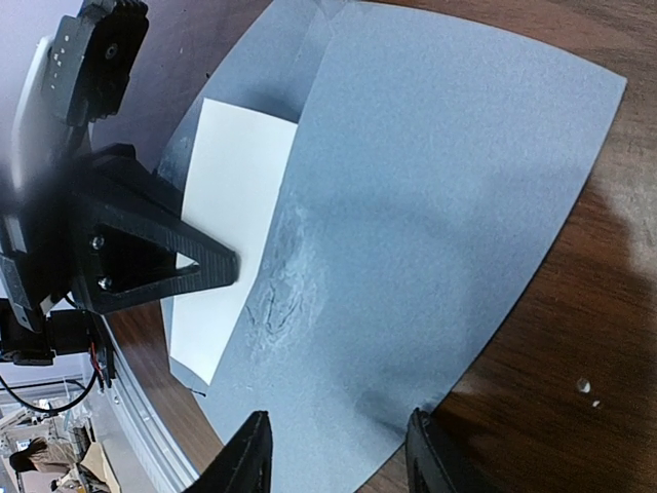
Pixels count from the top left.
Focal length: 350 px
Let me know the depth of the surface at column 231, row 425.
Roughly 6.1 inches from the viewpoint.
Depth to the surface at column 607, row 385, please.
It's roughly 2.3 inches from the lens.
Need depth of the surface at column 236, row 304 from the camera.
Approximately 5.7 inches.
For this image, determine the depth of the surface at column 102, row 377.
About 14.6 inches.
